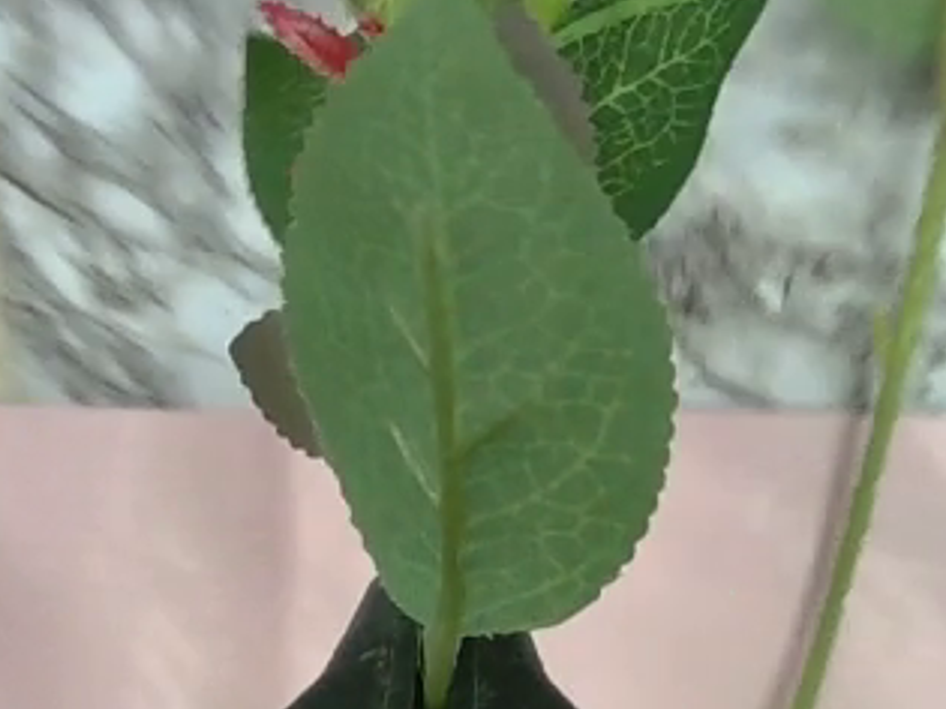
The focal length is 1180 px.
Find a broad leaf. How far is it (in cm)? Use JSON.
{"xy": [466, 356], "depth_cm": 8.5}
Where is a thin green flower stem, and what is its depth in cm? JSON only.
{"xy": [427, 680], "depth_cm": 10.5}
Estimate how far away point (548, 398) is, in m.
0.087
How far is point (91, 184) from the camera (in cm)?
29.3
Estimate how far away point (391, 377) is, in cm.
8.7
